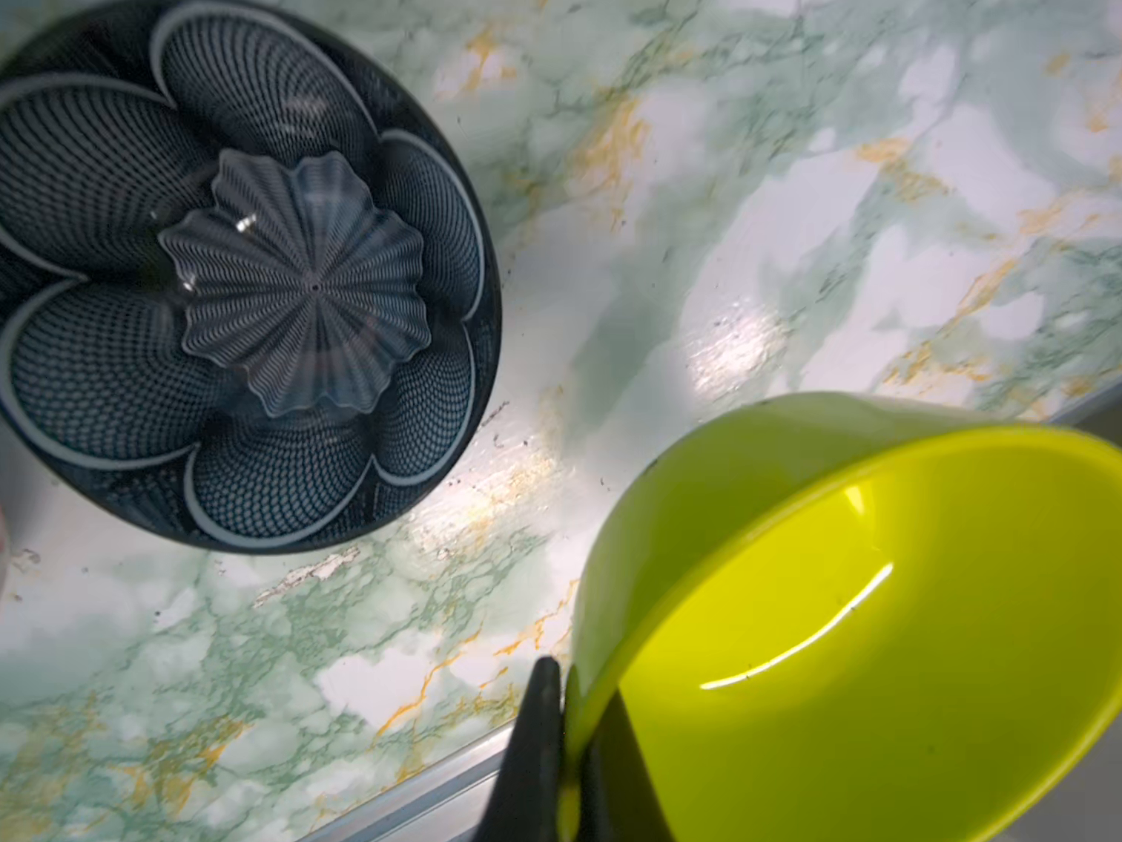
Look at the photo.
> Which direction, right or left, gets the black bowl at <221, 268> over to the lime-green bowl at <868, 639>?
right
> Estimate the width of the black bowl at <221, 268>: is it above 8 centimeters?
yes
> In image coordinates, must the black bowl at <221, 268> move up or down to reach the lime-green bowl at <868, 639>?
down
